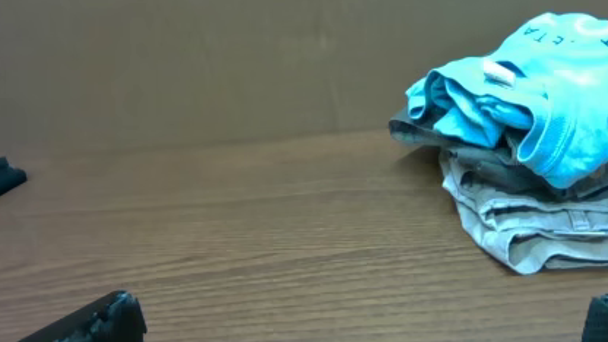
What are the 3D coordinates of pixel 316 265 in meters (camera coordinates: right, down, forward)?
(0.012, 0.079, 0.409)

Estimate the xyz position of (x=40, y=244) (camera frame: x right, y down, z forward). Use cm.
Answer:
(-27.2, 7.6, 53.5)

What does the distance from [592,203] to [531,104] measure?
0.349ft

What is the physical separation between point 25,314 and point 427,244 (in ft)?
1.12

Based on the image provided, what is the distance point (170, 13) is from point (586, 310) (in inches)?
21.56

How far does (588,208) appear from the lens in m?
0.35

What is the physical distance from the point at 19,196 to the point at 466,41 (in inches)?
23.53

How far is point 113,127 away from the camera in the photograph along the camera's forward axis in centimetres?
71.1

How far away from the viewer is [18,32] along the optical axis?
2.157ft

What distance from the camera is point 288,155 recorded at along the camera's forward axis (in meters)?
0.61

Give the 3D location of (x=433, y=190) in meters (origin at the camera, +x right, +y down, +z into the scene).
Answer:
(0.133, 0.020, 0.474)

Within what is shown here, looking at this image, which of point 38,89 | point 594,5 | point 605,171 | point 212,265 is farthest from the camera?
point 38,89

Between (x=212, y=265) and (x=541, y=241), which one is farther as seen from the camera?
(x=212, y=265)

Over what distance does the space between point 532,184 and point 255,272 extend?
0.24 m

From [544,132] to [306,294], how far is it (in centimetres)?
21.6

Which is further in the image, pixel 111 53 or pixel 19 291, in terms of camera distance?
pixel 111 53

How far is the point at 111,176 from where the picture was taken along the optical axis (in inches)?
26.07

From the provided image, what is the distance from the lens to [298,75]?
613 millimetres

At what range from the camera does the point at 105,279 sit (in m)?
0.45

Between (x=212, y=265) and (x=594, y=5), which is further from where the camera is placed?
(x=594, y=5)

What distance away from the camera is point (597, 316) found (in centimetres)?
8.6

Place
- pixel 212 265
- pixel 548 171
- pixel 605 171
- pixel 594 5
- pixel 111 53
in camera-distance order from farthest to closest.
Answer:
pixel 111 53 > pixel 594 5 > pixel 212 265 > pixel 605 171 > pixel 548 171

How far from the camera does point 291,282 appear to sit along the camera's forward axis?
39.7 centimetres
